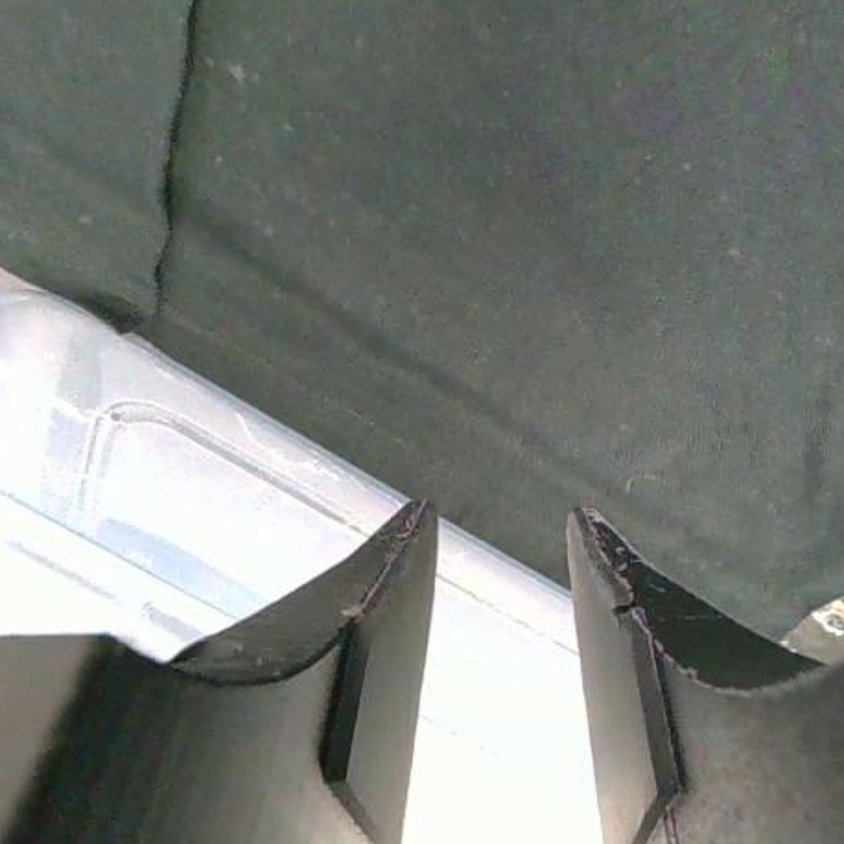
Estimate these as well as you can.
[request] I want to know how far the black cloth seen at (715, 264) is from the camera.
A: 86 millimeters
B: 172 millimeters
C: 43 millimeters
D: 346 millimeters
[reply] B
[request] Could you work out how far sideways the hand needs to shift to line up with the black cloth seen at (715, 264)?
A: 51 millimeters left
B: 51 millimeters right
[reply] B
